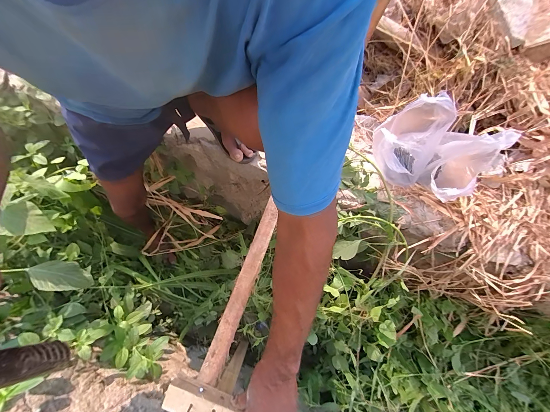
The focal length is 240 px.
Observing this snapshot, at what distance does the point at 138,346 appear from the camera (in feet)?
2.17

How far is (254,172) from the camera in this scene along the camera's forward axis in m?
0.71

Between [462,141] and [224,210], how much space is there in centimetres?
73.6

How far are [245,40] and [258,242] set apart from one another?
0.44 metres

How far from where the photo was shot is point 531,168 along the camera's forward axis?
724 mm

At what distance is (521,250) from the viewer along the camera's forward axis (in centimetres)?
67.2

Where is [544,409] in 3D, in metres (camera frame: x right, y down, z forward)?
(1.027, 0.779, 0.929)

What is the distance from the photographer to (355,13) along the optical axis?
0.511 ft

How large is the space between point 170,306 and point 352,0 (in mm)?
1121

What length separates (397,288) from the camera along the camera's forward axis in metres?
0.77

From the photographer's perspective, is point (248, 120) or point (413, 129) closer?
point (248, 120)

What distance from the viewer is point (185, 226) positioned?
103.4cm

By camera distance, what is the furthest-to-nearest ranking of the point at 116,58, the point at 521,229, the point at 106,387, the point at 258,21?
the point at 521,229
the point at 106,387
the point at 116,58
the point at 258,21

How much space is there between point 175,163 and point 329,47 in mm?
723

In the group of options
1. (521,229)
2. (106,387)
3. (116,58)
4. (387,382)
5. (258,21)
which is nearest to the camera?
(258,21)

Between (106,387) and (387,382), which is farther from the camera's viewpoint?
(387,382)

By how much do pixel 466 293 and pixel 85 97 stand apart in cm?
100.3

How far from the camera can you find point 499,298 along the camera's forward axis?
676 mm

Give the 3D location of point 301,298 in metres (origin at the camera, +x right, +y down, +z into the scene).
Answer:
(0.034, 0.119, 0.315)

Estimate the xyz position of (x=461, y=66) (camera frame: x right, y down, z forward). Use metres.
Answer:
(0.519, -0.388, 0.678)

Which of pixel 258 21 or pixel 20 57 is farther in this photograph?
pixel 20 57

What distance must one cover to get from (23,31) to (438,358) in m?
1.30

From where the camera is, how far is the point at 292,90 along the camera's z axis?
191 mm
